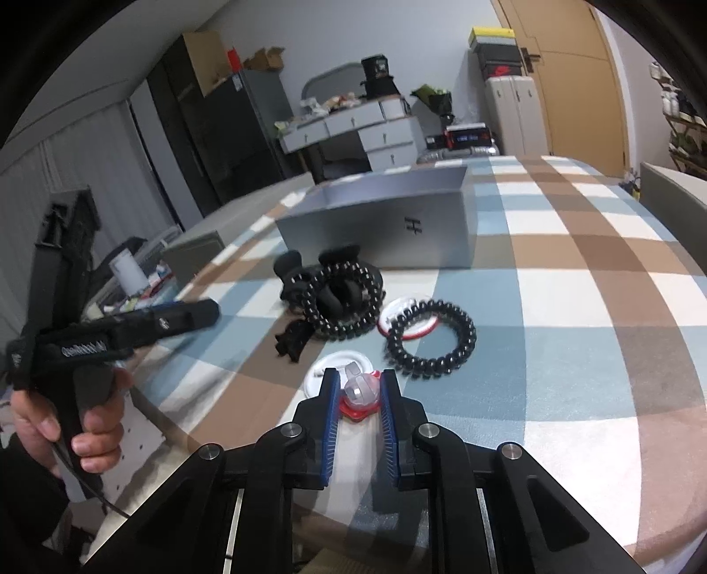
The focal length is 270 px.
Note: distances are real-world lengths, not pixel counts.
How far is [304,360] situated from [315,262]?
12.3cm

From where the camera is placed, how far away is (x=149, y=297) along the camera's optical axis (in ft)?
2.606

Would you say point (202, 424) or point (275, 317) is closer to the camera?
point (202, 424)

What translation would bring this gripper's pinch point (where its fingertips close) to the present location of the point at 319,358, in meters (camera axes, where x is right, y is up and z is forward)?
(-0.029, 0.002, 0.048)

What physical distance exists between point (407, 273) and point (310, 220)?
0.331ft

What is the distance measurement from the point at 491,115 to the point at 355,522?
1.973m

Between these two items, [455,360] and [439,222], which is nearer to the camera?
[455,360]

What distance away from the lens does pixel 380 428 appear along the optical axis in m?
0.124

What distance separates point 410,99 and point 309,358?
2.107 metres

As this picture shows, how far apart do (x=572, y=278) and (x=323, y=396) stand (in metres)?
0.188

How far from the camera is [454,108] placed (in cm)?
153.7

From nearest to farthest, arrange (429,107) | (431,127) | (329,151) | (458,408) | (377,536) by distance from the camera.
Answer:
(377,536)
(458,408)
(429,107)
(431,127)
(329,151)

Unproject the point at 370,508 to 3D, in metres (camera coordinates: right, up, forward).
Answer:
(0.004, -0.086, 0.092)

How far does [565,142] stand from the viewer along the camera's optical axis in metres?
1.339

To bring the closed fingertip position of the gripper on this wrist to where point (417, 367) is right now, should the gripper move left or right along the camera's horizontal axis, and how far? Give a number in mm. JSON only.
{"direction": "right", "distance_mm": 29}

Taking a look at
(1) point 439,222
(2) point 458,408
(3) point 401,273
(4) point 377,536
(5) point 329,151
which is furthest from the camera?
(5) point 329,151

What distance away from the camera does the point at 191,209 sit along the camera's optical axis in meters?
2.498

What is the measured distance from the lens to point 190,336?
259 millimetres

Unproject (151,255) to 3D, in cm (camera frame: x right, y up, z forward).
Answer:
(-133.2, 32.4, 133.9)

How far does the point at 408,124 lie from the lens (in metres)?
1.388

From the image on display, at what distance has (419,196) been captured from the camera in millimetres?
183

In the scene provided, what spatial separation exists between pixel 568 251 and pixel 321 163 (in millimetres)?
2274

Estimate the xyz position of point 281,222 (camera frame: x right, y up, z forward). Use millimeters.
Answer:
(-80, 84, 255)

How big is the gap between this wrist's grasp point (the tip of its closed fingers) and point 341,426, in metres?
0.028

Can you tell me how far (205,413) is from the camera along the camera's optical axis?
16.3cm

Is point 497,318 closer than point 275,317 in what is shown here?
Yes

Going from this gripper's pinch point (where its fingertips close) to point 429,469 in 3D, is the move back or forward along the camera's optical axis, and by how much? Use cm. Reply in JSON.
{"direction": "back", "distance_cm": 6.2}
